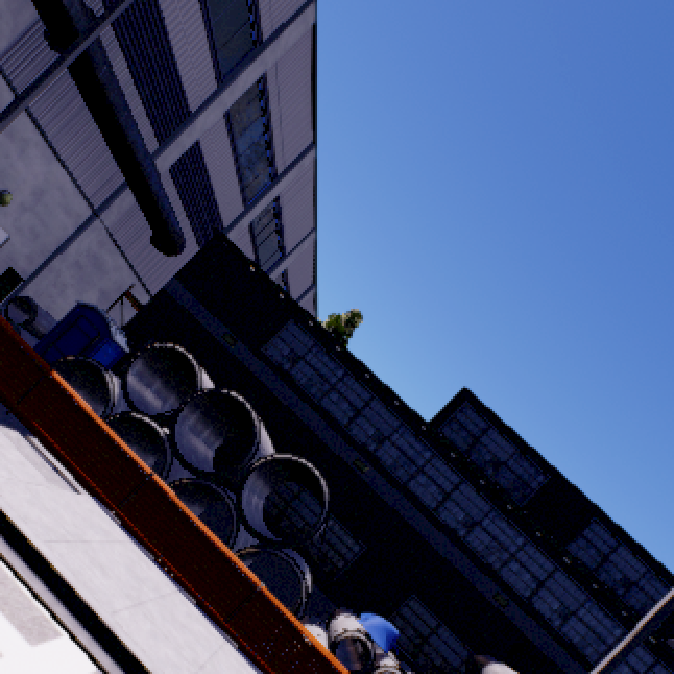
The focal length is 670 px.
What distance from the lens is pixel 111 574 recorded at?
875 centimetres

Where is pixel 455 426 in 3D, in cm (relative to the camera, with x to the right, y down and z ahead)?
(426, 348, 2505)

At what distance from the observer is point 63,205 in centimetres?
2057

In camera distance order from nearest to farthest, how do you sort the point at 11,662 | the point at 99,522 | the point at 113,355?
1. the point at 11,662
2. the point at 99,522
3. the point at 113,355

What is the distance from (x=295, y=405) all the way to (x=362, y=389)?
226cm

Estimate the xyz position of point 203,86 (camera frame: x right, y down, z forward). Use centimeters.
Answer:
(-437, -764, 2268)

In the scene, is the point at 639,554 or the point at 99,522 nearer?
the point at 99,522

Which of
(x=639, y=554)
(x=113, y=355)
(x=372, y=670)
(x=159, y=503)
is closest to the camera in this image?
(x=159, y=503)

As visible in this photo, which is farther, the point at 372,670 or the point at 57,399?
the point at 372,670

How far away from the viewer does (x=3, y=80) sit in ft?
52.7

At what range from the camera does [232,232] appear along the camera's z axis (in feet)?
102

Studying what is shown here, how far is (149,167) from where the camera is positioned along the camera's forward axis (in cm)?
2037

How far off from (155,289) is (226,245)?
6881 mm

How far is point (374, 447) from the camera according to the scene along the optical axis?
21707mm

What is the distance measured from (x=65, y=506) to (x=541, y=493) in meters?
18.7

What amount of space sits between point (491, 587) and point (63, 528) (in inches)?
604

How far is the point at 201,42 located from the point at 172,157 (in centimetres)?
364

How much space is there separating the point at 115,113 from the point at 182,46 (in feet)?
13.4

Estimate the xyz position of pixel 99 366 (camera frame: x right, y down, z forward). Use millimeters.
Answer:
(-5764, 749, 15705)

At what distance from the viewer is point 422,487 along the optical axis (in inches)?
841

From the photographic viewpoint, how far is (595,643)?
20056 mm

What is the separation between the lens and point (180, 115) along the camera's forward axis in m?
22.7

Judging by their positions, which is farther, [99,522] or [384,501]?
[384,501]
